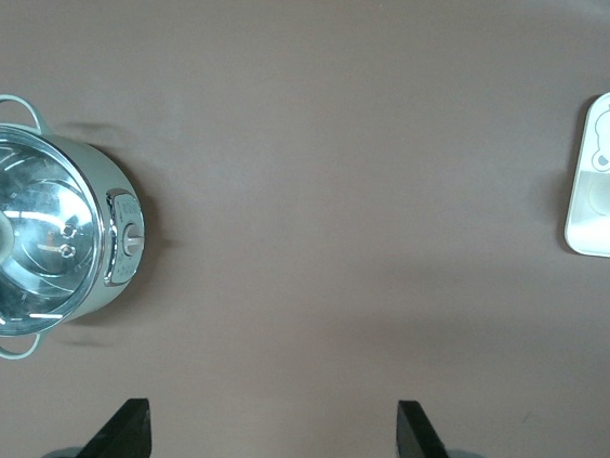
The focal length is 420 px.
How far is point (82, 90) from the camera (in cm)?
58.1
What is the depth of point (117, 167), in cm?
56.1
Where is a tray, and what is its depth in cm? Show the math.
Pixel: (588, 233)
Edge pixels: (603, 94), (603, 257)
Apparent span = 257 − 94 = 163 px
Actual span ≈ 22.0 cm
Depth = focal length × actual span / apparent span = 420 × 22.0 / 163 = 56.7 cm
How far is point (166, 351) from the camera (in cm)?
62.7
